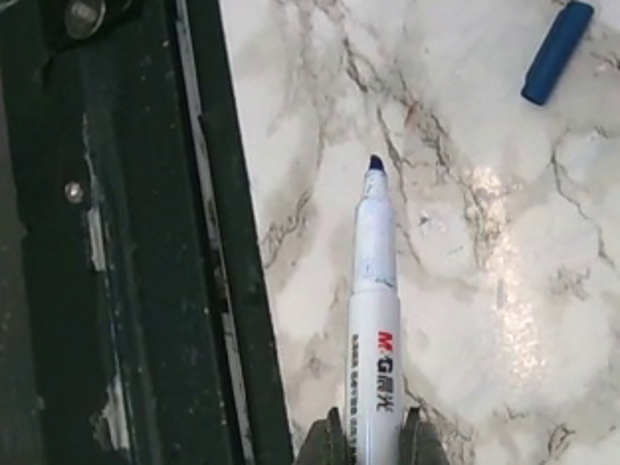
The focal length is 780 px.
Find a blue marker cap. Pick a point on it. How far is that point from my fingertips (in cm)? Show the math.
Where the fingertips would meet: pixel (383, 441), depth ~ 14.9 cm
Blue marker cap: pixel (565, 32), depth ~ 30.8 cm
Ahead = object depth - fingertip depth = 30.8 - 14.9 = 15.9 cm
Right of the fingertips ~ 6.6 cm
Down from the fingertips ~ -14.1 cm
Total distance = sqrt(ahead**2 + right**2 + down**2) = sqrt(15.9**2 + 6.6**2 + (-14.1)**2) = 22.3 cm
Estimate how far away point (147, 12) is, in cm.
42.2
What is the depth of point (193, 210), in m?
0.40
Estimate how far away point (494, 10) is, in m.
0.33
